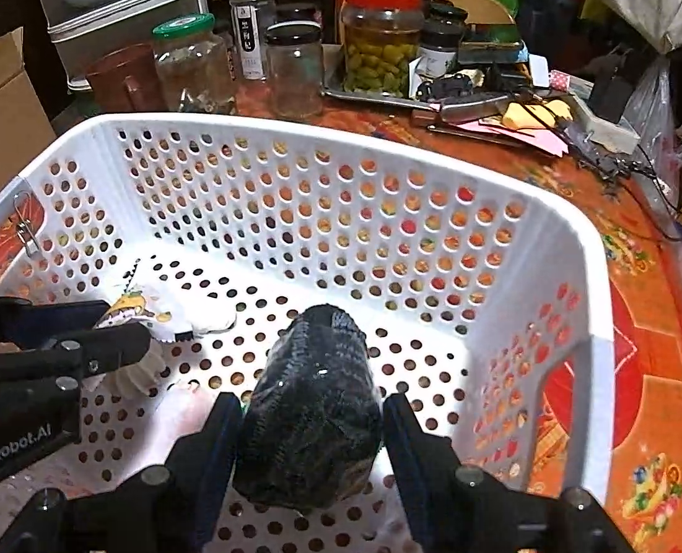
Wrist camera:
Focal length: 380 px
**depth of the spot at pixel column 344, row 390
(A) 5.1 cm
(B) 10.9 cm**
B

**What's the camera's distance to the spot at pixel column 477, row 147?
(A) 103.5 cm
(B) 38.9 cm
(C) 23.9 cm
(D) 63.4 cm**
B

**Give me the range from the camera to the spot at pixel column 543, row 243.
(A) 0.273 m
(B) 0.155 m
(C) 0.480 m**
B

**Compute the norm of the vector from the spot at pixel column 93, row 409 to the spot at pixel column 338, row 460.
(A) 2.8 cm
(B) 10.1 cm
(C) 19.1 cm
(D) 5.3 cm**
C

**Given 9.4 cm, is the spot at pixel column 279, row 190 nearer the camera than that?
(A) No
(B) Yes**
A

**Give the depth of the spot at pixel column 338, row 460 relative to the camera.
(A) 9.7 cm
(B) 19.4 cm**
A

